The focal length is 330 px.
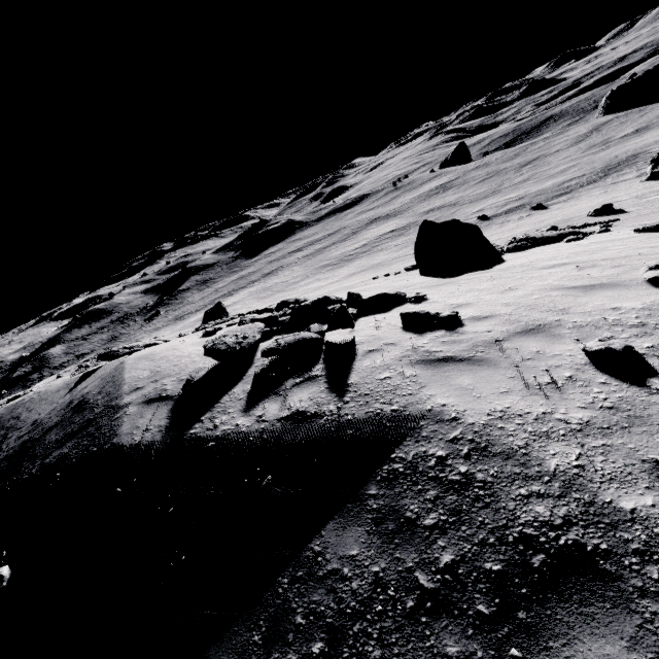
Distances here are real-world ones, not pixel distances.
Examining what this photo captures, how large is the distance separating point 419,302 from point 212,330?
7288mm

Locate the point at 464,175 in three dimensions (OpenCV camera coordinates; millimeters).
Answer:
(32490, -36937, 79062)

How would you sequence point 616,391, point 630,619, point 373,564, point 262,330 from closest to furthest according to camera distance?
1. point 630,619
2. point 373,564
3. point 616,391
4. point 262,330

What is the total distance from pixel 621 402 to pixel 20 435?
52.7 feet

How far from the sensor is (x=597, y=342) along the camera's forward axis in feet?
15.0

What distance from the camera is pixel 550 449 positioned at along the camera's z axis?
327 cm

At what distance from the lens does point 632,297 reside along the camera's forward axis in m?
6.06

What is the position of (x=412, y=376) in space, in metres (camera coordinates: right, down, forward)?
(1.27, 0.72, 5.07)

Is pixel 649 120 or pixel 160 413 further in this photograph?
pixel 649 120

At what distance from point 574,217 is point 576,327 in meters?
25.8

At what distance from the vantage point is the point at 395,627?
2666 millimetres

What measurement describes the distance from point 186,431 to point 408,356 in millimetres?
3891

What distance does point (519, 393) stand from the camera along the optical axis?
13.5ft

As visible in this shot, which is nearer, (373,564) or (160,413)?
(373,564)

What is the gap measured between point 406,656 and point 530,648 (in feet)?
2.91

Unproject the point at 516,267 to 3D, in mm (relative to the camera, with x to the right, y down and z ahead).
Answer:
(5911, -1970, 10422)

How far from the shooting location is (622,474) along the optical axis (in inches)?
113

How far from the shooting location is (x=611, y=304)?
5.96 m

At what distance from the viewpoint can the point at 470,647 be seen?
2.40 meters

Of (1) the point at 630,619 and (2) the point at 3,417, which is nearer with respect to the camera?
(1) the point at 630,619

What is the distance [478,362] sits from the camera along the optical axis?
16.5 feet

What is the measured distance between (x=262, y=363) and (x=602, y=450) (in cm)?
573

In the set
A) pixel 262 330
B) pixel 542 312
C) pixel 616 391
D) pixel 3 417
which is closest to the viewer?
pixel 616 391
